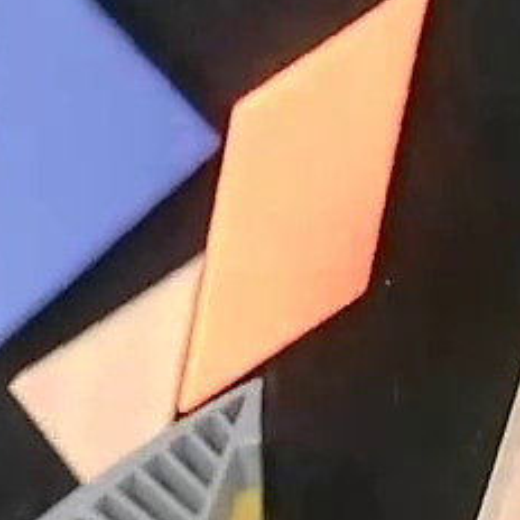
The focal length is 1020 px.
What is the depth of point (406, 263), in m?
0.16
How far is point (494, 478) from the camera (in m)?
0.17
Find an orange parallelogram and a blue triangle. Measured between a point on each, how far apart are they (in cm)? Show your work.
Orange parallelogram: pixel (305, 193), depth ≈ 15.3 cm
Blue triangle: pixel (70, 124), depth ≈ 14.1 cm
Offset across the image ≈ 3.3 cm
Depth offset = 15.3 - 14.1 = 1.2 cm
Total distance = √(offset across the image² + depth offset²) = √(3.3² + 1.2²) = 3.5 cm
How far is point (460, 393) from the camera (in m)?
0.16
